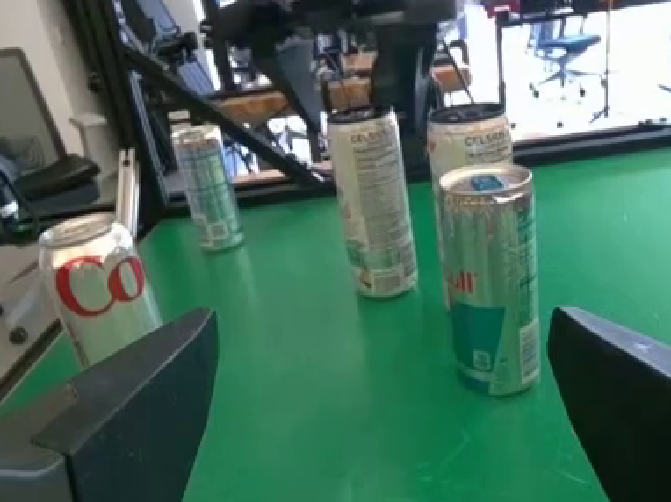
Prompt: If this photo were rotated a full 360 degrees, would the blue-tabbed can seen at x=489, y=241 end up to the left or right of the silver Diet Coke can seen at x=90, y=262?
A) left
B) right
Response: B) right

Prompt: Would sliding the silver Diet Coke can seen at x=90, y=262 a little rightward in the image bring it nearer to the blue-tabbed can seen at x=489, y=241?
A) no
B) yes
Response: B) yes

